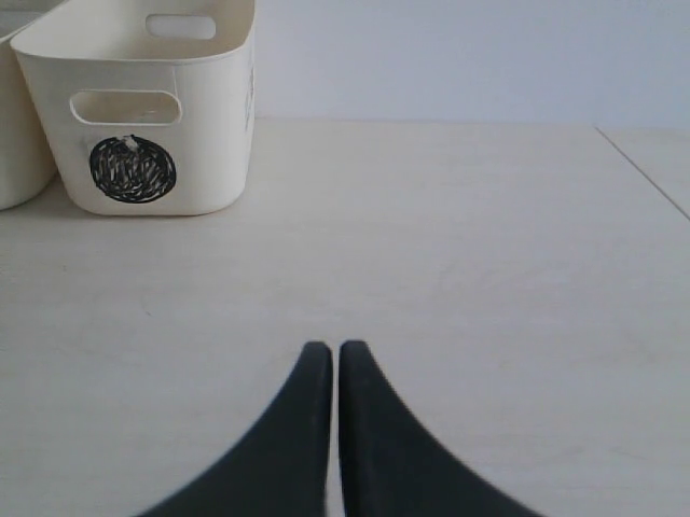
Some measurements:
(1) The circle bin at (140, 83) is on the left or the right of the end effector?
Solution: left
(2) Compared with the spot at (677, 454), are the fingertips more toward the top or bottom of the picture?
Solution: top
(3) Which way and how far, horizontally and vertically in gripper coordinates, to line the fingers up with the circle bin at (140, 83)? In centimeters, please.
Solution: left: 14.4 centimeters; up: 4.0 centimeters
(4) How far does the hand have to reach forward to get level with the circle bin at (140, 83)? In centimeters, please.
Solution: 30.7 centimeters
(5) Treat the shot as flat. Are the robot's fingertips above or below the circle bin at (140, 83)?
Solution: below
